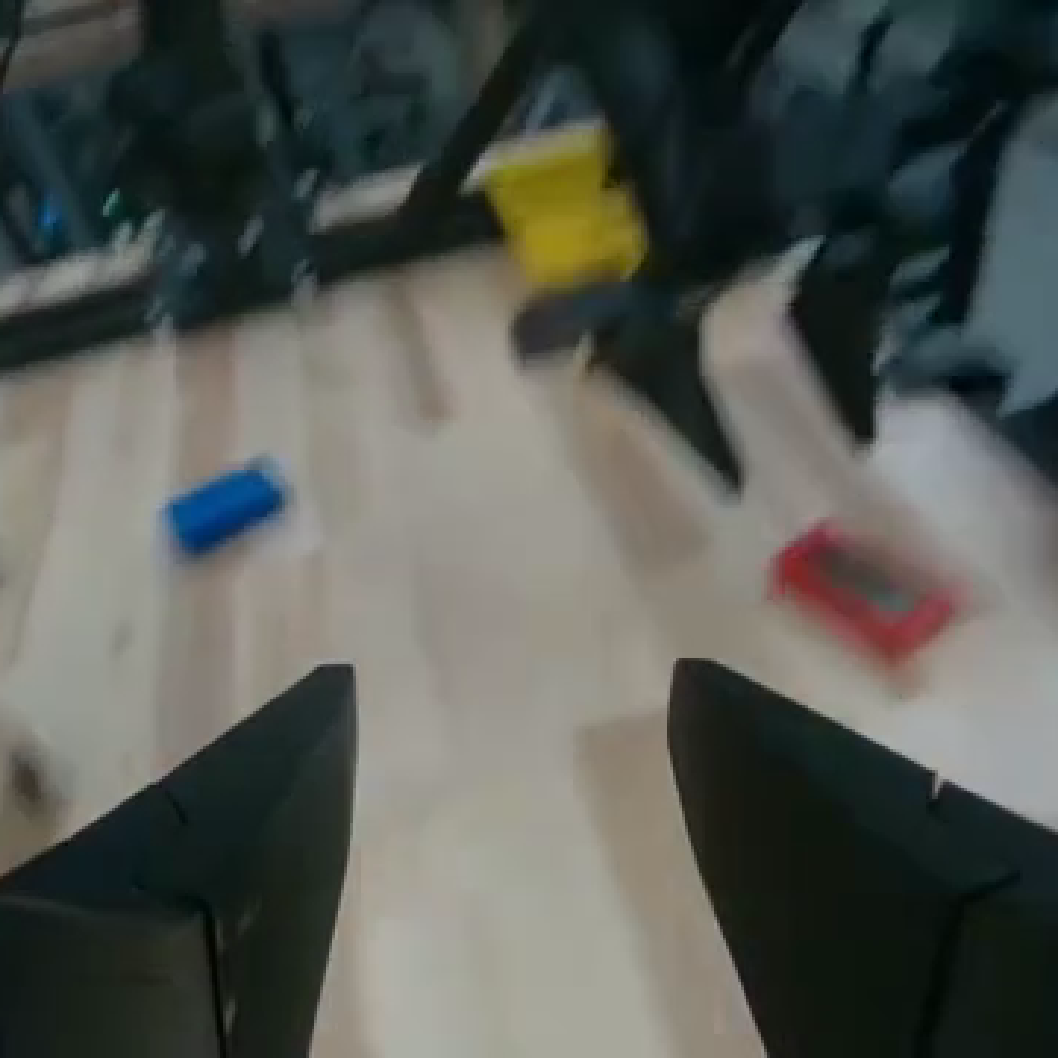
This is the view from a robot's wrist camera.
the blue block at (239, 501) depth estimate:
50 cm
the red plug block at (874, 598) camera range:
38 cm
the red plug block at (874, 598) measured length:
7 cm
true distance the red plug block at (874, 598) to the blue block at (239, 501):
31 cm
